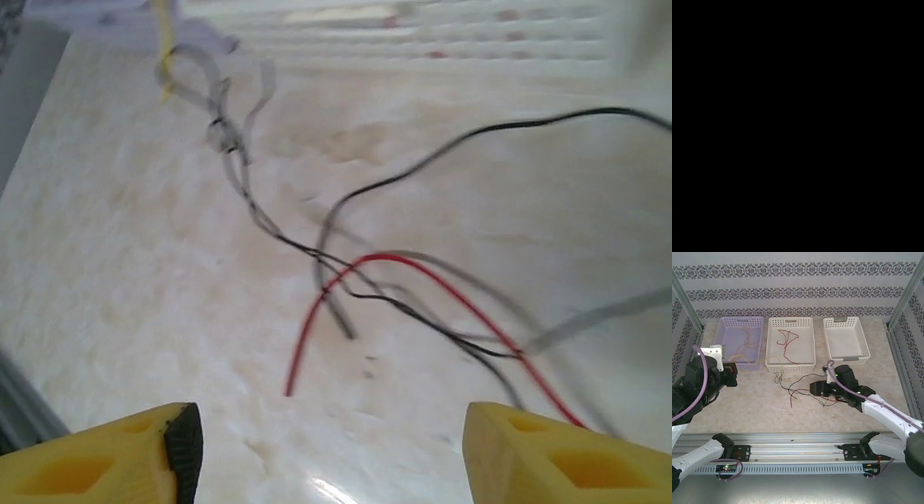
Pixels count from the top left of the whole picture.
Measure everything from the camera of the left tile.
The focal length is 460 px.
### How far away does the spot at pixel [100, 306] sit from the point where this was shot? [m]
That's 0.391m.

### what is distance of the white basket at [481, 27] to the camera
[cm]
Around 19.8cm.

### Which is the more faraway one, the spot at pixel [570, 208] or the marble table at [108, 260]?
I'd go with the marble table at [108, 260].

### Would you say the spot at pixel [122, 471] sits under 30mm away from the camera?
no

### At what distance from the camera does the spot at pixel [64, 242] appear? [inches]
The spot at pixel [64, 242] sits about 17.9in away.

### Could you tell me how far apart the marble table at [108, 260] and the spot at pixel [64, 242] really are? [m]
About 0.091m.

